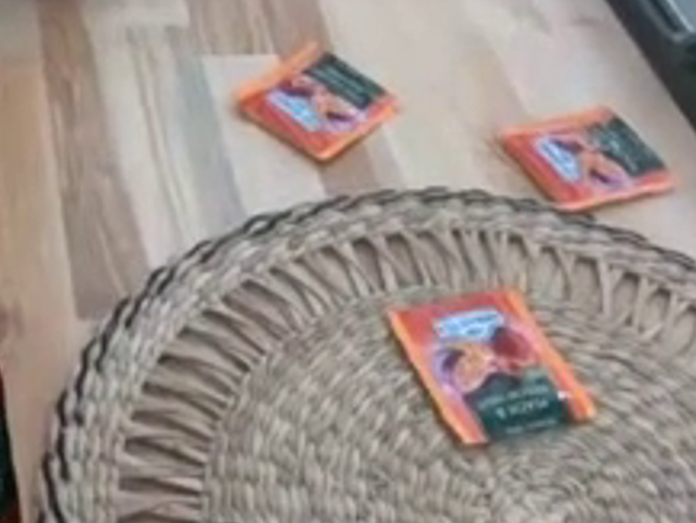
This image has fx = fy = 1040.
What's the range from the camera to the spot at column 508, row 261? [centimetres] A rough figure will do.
about 52 centimetres
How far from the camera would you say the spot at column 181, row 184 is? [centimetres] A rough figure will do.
about 52 centimetres
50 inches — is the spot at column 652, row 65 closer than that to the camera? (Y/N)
Y
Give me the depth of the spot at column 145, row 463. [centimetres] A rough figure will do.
about 40 centimetres
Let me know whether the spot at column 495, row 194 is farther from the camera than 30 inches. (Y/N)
N
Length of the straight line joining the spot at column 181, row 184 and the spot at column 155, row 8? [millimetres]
about 146 millimetres
